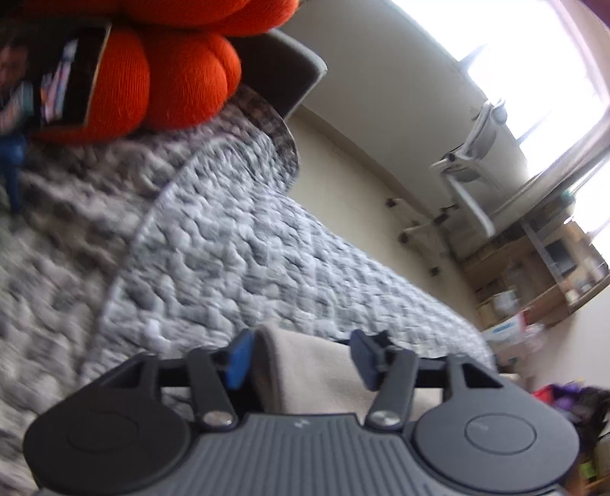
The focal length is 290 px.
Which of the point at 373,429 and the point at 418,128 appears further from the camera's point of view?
the point at 418,128

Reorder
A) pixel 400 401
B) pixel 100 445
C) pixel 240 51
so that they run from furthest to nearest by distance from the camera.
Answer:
pixel 240 51, pixel 400 401, pixel 100 445

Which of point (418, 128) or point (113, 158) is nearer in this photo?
point (113, 158)

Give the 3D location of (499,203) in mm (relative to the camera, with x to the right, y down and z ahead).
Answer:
(1661, -542, 1919)

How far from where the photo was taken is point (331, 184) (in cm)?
146.0

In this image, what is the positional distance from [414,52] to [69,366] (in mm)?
2132

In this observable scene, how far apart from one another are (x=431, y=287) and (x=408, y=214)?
1.780ft

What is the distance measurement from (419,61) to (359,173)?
940mm

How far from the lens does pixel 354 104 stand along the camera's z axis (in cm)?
169.9

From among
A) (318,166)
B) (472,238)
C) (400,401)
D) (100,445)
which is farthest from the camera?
(472,238)

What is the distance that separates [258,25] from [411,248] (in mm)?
1613

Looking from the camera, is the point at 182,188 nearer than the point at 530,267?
Yes

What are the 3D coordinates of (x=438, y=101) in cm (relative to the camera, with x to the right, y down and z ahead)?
(96.5, -117.3, 157.7)

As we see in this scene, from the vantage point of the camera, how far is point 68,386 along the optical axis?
10.4 cm

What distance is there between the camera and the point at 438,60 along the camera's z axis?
136.8 cm

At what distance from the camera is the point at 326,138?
1846mm

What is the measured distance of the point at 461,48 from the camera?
4.186 ft

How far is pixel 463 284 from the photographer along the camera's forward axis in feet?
6.597

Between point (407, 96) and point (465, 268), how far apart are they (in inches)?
56.90

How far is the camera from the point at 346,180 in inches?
63.79

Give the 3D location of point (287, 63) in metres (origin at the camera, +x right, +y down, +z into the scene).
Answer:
(-0.022, -0.326, 0.369)

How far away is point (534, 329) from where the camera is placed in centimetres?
132.7

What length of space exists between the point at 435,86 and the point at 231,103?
181.7 centimetres
